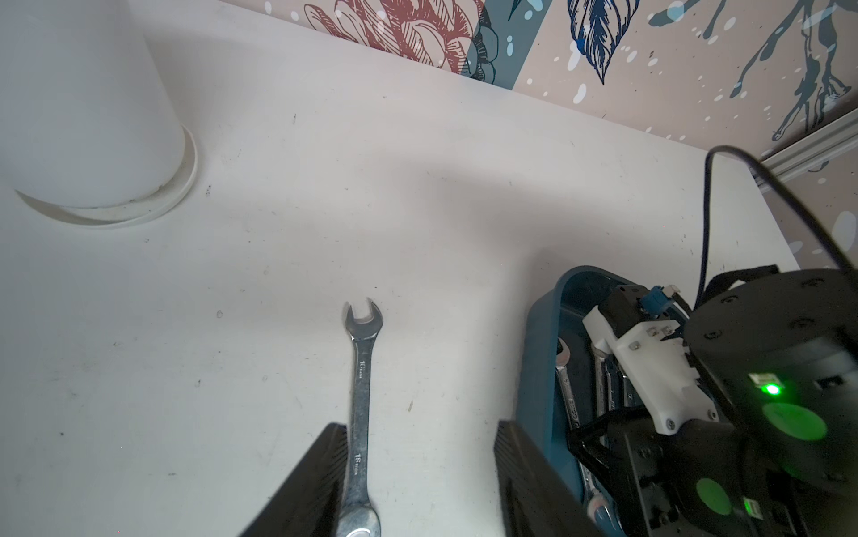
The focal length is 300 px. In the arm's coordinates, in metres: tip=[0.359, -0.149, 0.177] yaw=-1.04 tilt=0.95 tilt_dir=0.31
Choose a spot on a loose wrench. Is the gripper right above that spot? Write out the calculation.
Loose wrench: pixel (361, 386)
Spot straight below the gripper: (363, 424)
Error right in the image: about -0.005 m
Error up in the image: about 0.026 m
Image right, in the arm's axes = (cos(yaw), sin(yaw)) = (cos(-1.04), sin(-1.04)) = (0.506, -0.862)
Image up, in the arm's axes = (-sin(yaw), cos(yaw)) = (0.862, 0.506)
Move = error right * image right + error up * image up = -0.005 * (0.506, -0.862) + 0.026 * (0.862, 0.506) = (0.020, 0.017) m
Goal = tip + move = (0.359, -0.149) + (0.020, 0.017) = (0.379, -0.132) m
Distance to move = sqrt(0.020^2 + 0.017^2) = 0.026 m
Lined up (within 0.02 m)? 0.026 >= 0.02, so no
